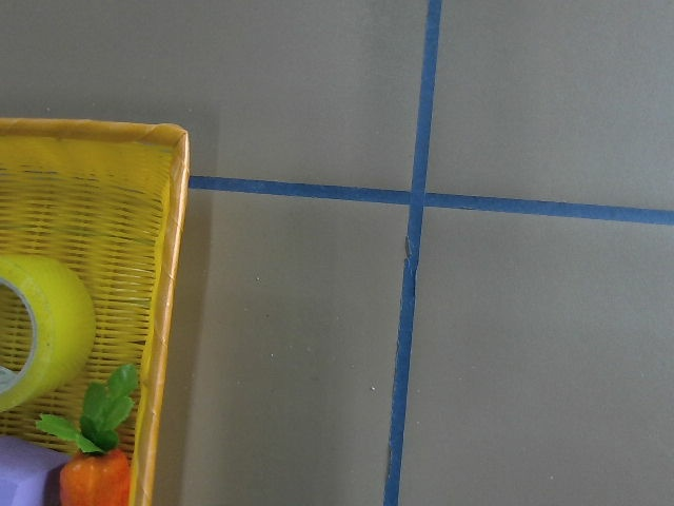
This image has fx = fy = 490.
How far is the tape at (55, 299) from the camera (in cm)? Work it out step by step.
Actual size: about 9.5 cm
Edges: (47, 258), (47, 391)
Apparent size = 391 - 258 = 133 px
Depth = focal length * actual size / apparent size = 490 * 9.5 / 133 = 35.0 cm
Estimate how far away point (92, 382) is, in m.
0.35
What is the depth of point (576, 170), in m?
0.35
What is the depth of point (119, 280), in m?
0.37
